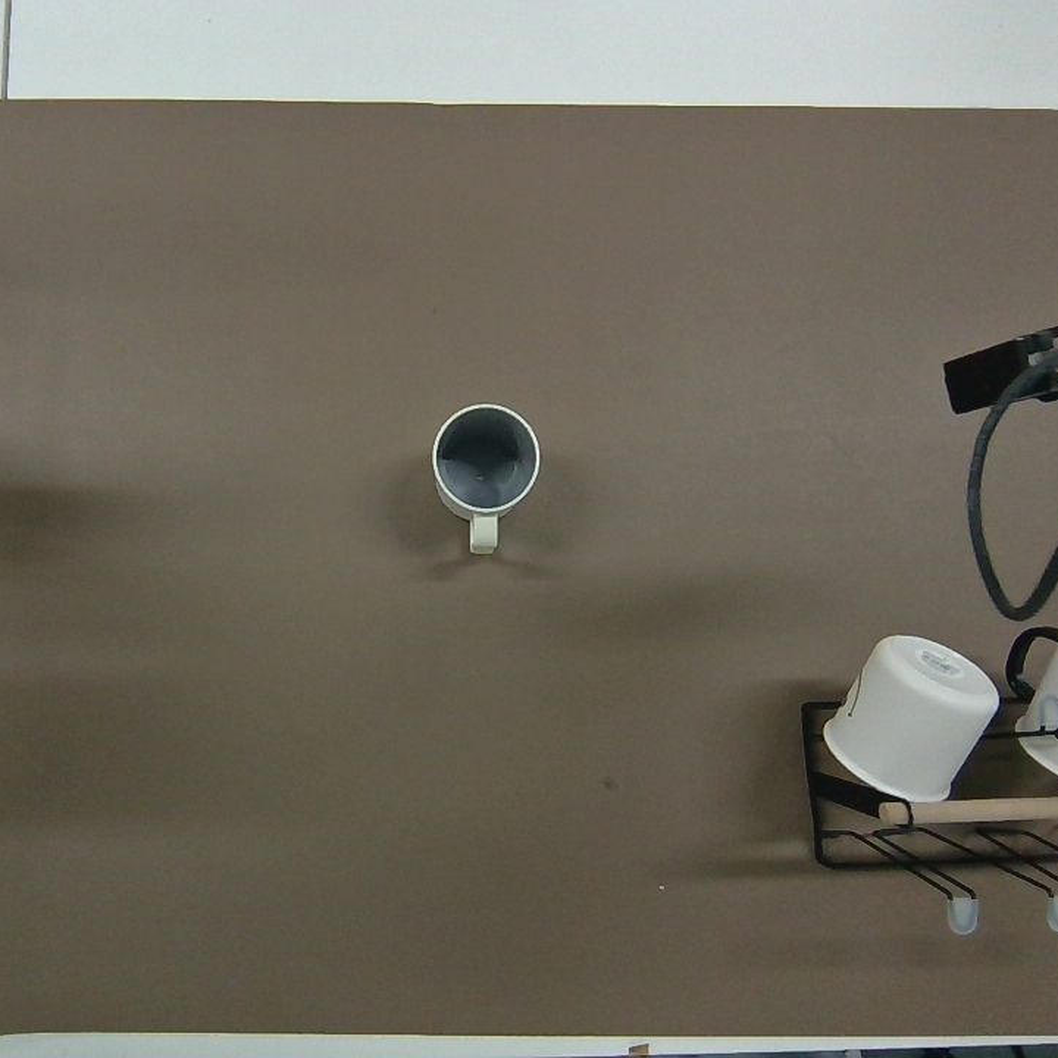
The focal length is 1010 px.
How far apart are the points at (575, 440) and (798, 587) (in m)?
0.23
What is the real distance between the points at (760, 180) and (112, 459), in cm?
61.7
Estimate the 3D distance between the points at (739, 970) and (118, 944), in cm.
50.5
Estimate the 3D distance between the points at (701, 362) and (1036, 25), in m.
0.45
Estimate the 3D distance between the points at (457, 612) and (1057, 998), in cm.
57.6
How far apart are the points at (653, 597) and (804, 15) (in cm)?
55.0
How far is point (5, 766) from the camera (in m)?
0.83
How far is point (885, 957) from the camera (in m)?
0.81
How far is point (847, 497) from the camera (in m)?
0.85
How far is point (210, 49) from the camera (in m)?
0.91
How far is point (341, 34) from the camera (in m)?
0.92
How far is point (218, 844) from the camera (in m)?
0.83
